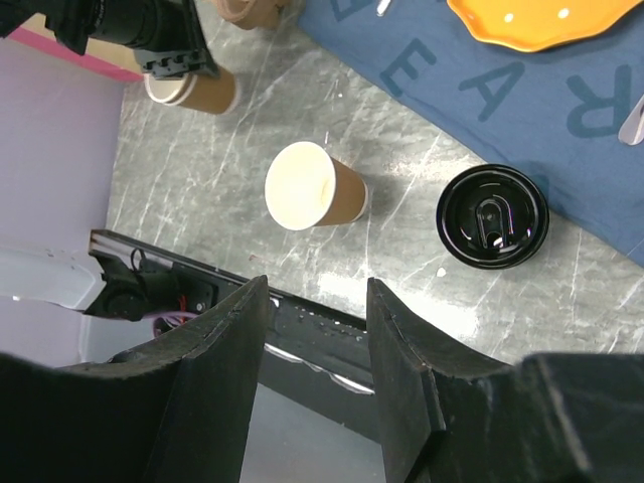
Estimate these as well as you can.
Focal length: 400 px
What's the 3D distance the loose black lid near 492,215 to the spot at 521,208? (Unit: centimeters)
2.5
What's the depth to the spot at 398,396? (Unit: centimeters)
7.9
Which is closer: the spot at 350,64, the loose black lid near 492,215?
loose black lid near 492,215
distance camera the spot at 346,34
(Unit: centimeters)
47.2
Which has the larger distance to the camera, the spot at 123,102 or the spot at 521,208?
spot at 123,102
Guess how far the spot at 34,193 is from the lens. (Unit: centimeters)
71.0
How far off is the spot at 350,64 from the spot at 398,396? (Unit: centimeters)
45.9
